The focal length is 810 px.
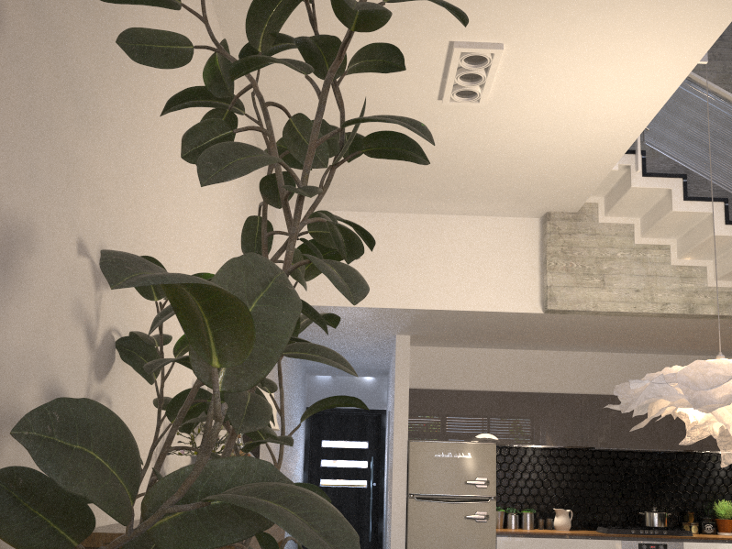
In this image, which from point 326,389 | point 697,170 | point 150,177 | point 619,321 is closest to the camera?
point 150,177

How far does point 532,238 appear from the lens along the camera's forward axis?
22.5ft

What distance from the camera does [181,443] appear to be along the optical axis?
11.5 feet

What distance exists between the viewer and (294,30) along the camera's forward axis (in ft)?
13.8

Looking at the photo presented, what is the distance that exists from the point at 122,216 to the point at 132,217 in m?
0.11

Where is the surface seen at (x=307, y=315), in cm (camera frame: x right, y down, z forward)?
(-14, 10, 190)

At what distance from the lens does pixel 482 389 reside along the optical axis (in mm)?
8396

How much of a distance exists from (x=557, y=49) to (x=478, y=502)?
4.55 metres

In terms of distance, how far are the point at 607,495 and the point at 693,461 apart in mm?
966

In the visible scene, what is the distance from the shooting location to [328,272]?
127cm

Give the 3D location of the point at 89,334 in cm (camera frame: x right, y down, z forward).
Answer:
(-79, 17, 232)

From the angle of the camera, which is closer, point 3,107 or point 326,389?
point 3,107

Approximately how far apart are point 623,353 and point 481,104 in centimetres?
459

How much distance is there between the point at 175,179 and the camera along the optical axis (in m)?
3.31

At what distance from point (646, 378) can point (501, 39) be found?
1.86 m

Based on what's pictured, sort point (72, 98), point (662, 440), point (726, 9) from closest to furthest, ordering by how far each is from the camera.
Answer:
point (72, 98)
point (726, 9)
point (662, 440)

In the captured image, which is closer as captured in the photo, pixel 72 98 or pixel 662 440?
pixel 72 98

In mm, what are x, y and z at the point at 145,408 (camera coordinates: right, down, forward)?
(-795, 483, 2916)

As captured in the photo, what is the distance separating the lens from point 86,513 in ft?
3.72

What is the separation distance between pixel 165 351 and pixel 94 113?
115 centimetres

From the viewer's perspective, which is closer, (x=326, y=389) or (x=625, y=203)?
(x=625, y=203)

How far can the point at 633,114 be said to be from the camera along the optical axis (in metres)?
4.95

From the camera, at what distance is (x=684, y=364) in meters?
8.48
